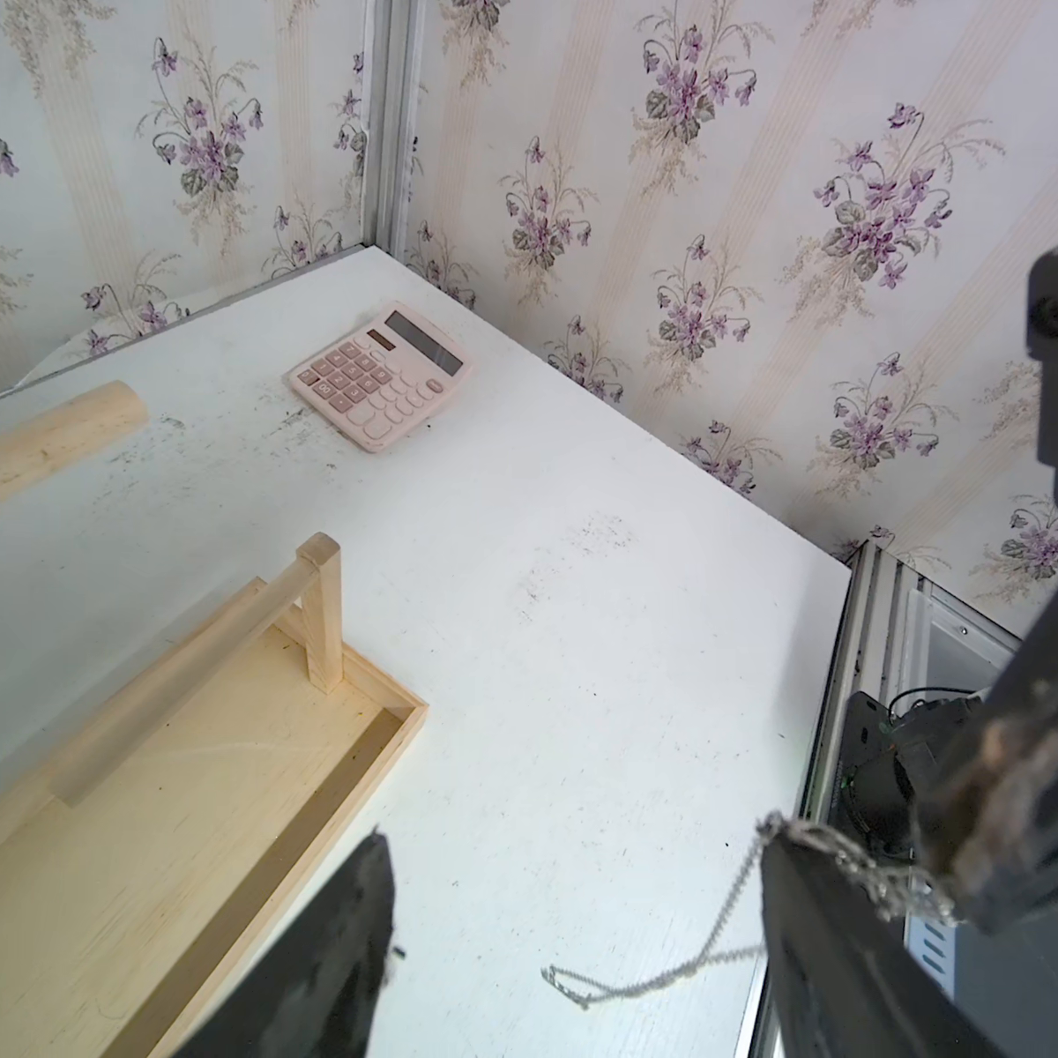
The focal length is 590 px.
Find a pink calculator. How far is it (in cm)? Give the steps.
Pixel: (390, 372)
Edges: (326, 417), (444, 334)
Apparent size = √((444 - 326)² + (417 - 334)²) = 144 px
True size ≈ 14.8 cm
Distance from the camera = focal length · true size / apparent size = 590 · 14.8 / 144 = 60.6 cm
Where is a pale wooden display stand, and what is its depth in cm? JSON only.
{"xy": [78, 927], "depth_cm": 31.1}
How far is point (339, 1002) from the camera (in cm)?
7.5
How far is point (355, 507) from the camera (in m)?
0.521
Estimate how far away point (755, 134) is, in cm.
56.3
